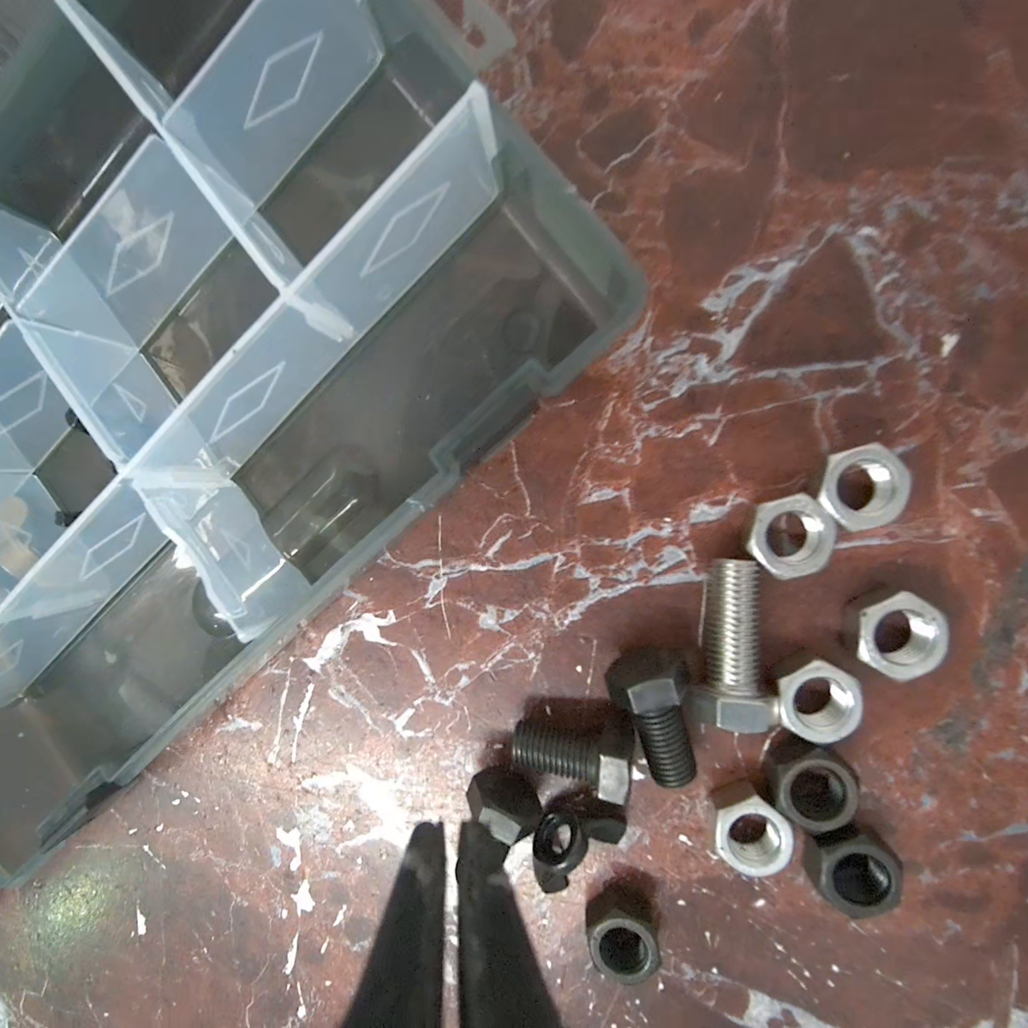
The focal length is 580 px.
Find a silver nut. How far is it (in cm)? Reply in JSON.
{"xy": [861, 490], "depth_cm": 18.5}
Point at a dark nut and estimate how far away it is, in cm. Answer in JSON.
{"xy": [809, 776], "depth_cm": 19.1}
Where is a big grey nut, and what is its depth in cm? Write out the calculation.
Position in the image: (855, 869)
Opposite edges: (814, 885), (898, 859)
Apparent size = sqrt((898 - 814)^2 + (885 - 859)^2) = 88 px
Real size ≈ 2.6 cm
Depth = focal length * real size / apparent size = 580 * 2.6 / 88 = 17.1 cm
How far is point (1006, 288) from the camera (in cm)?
17.5
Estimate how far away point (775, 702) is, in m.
0.186
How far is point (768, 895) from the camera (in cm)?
20.1
